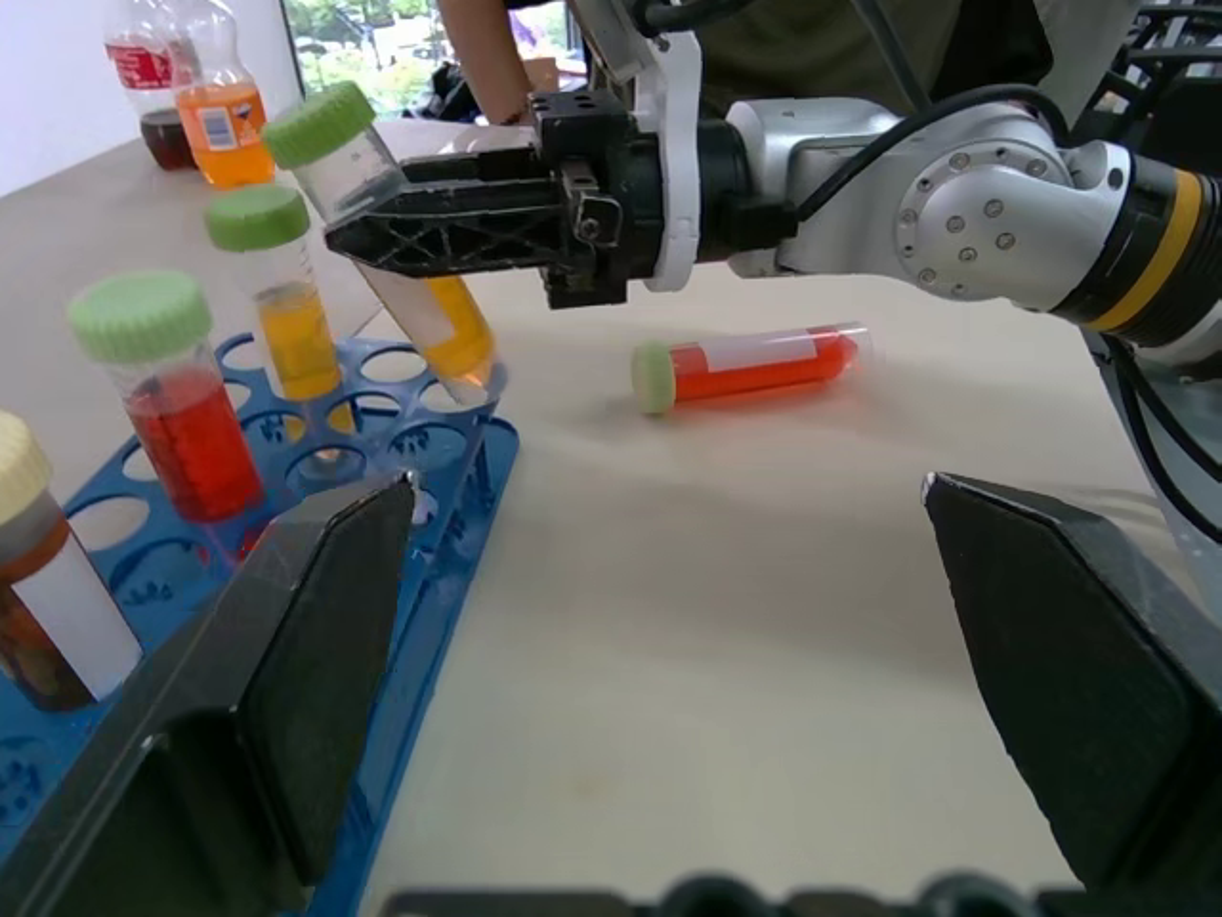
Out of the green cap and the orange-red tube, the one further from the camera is the orange-red tube.
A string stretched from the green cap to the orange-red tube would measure 22 cm.
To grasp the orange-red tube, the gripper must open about 3 cm.
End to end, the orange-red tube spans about 11 cm.
